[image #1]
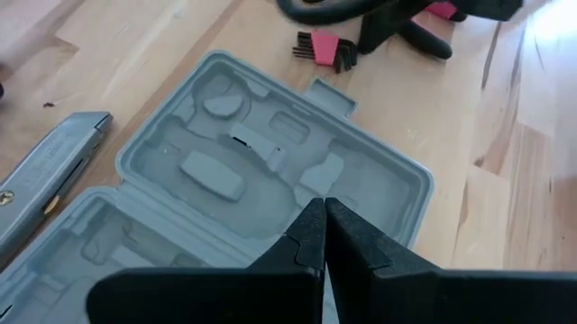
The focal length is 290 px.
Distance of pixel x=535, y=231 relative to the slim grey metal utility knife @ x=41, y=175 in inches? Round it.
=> 15 inches
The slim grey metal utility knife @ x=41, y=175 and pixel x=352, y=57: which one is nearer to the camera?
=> Closer: the slim grey metal utility knife @ x=41, y=175
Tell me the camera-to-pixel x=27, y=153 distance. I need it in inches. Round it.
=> That's 8 inches.
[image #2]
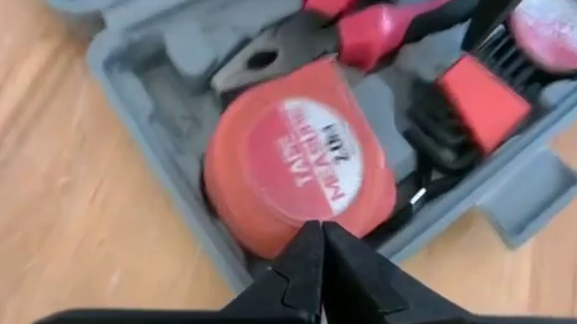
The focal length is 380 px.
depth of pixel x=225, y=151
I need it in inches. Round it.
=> 5 inches from the camera.
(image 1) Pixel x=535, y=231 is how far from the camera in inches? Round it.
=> I'd say 10 inches.
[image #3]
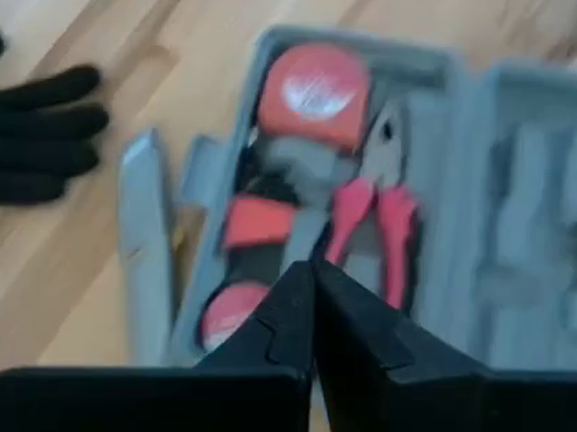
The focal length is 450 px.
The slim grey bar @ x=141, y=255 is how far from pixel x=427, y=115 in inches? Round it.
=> About 7 inches apart.
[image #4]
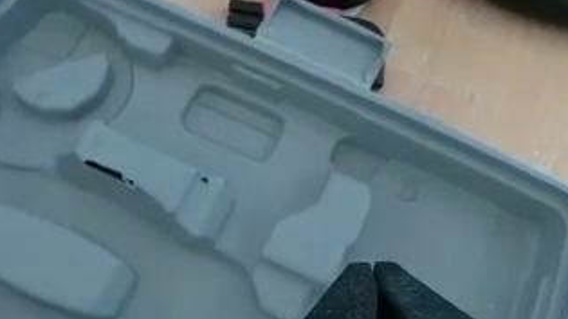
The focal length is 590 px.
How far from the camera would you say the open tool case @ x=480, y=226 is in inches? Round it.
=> The depth is 8 inches.
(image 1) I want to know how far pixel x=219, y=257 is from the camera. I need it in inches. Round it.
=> Somewhere near 7 inches.
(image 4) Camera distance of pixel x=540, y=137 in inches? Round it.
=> 9 inches.
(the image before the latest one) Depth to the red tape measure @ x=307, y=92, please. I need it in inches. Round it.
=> Maybe 10 inches.
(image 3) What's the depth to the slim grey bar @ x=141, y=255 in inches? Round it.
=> Close to 10 inches.
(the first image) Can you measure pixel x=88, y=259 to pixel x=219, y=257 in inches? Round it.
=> The distance is about 3 inches.
